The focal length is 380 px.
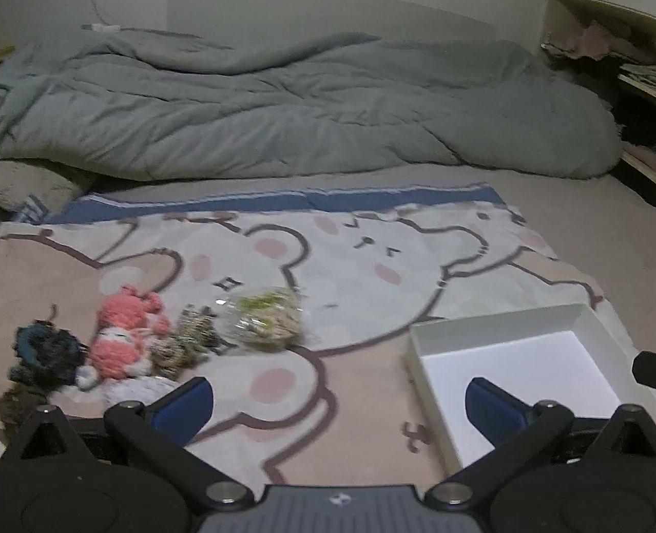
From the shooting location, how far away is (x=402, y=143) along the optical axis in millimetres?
818

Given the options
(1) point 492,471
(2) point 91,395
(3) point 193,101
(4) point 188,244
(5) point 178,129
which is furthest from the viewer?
(3) point 193,101

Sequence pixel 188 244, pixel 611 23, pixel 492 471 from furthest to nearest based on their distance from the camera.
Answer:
pixel 611 23
pixel 188 244
pixel 492 471

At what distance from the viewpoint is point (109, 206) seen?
56.8cm

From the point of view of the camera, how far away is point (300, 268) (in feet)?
1.695

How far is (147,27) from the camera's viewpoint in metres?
0.925

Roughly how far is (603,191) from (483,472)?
1.177 meters

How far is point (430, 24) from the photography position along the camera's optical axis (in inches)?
44.01

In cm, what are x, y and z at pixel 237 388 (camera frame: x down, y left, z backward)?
(12.1, 9.1, -36.2)

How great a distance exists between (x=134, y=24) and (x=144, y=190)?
688 millimetres

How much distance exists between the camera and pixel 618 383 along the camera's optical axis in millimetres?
361

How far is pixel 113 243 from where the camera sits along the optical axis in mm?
515

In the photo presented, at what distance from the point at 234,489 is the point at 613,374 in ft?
1.634

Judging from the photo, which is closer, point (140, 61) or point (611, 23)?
point (140, 61)

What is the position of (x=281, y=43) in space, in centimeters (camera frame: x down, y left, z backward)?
(-64.1, 13.6, -96.0)

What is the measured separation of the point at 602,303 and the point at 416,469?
1.325 feet

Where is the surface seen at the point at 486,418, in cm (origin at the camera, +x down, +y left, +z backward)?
(5.2, -5.4, -11.6)

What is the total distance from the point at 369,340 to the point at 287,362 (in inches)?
3.86

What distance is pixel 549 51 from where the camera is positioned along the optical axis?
1.178 meters

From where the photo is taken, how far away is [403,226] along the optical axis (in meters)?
0.619

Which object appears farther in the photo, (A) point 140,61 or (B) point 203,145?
(A) point 140,61

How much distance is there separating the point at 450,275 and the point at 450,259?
39 millimetres

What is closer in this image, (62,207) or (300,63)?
(62,207)
